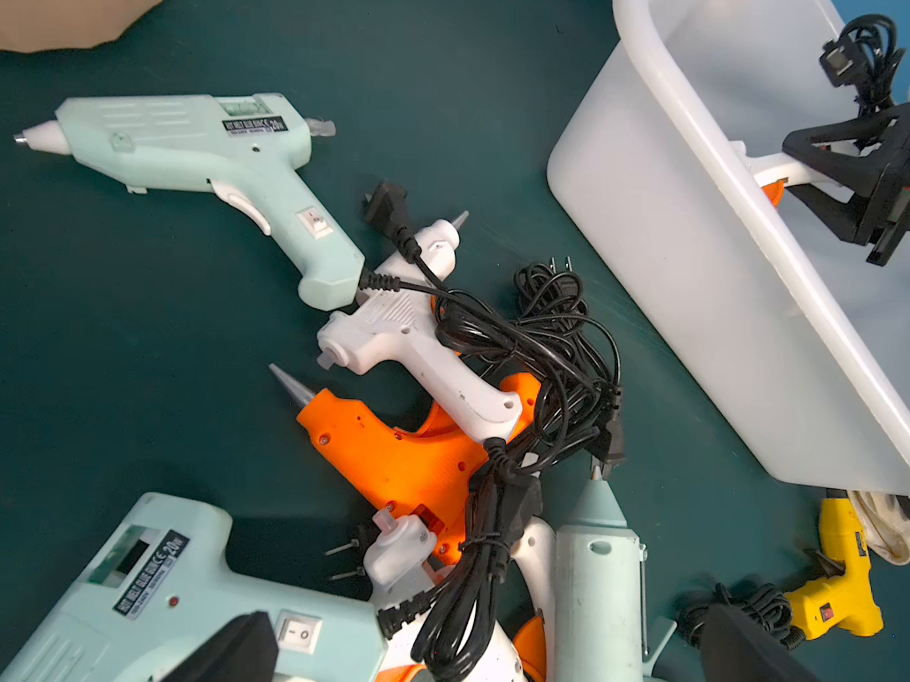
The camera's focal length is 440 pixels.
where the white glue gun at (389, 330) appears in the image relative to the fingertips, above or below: above
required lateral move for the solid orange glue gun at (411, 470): left
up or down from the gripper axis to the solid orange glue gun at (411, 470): down
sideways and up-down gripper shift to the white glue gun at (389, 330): left by 4.9 cm, up by 0.6 cm
